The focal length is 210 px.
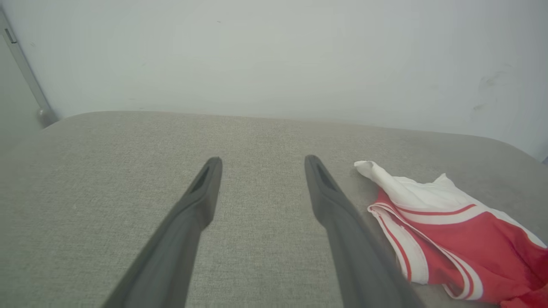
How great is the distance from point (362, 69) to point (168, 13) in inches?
21.06

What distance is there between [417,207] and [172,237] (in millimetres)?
267

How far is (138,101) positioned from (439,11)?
87.5cm

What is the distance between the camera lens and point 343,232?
6.4cm

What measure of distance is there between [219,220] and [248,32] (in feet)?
1.591

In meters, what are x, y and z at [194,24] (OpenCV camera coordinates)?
(-0.197, -0.306, 0.523)

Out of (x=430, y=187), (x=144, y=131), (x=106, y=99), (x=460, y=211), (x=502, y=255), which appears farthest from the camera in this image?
(x=106, y=99)

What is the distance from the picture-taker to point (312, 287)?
0.189 meters

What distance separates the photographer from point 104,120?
0.399m

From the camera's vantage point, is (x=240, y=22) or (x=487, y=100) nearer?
(x=240, y=22)

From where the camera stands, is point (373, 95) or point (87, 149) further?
point (373, 95)

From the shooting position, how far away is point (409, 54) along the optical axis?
583mm

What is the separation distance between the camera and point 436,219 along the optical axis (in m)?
0.230

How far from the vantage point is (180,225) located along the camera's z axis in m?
0.067

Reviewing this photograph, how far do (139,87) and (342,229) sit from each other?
2.342 ft

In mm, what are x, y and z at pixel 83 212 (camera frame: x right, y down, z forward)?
(-209, 74, 223)

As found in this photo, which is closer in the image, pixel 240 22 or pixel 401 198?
pixel 401 198

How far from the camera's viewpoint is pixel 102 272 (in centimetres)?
18.0

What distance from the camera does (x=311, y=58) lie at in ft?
1.901

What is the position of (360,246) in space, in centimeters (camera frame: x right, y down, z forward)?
(2.5, 2.9, 5.9)

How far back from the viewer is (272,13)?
0.517 metres

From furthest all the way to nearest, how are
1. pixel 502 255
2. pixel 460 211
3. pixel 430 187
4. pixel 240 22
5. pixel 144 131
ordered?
pixel 240 22 > pixel 144 131 > pixel 430 187 > pixel 460 211 > pixel 502 255

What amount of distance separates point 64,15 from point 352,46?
0.744m
